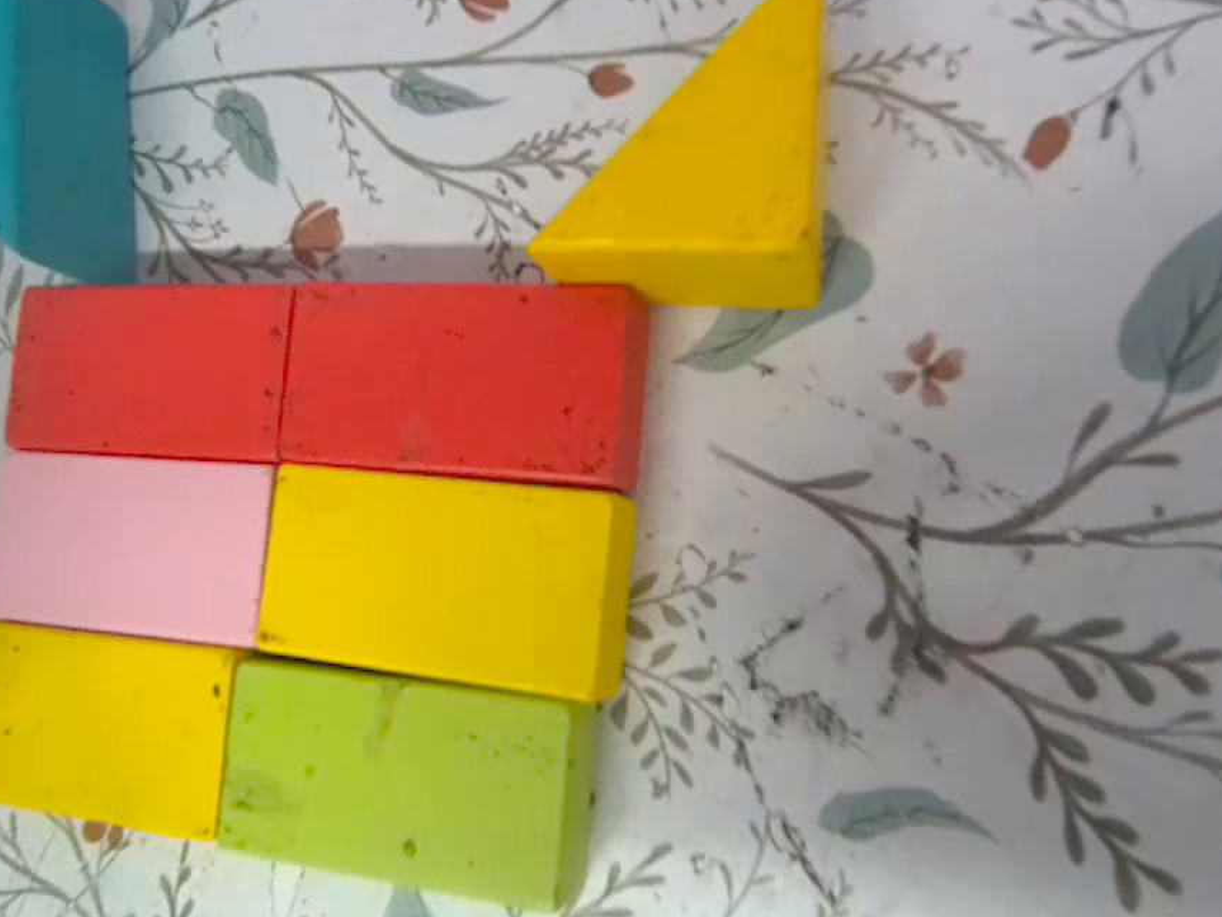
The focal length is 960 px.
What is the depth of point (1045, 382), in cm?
14.6
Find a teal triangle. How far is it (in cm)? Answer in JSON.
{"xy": [24, 114], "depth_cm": 17.3}
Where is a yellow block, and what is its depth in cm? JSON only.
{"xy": [309, 590], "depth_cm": 16.1}
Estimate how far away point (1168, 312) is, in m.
0.142
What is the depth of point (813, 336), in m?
0.157
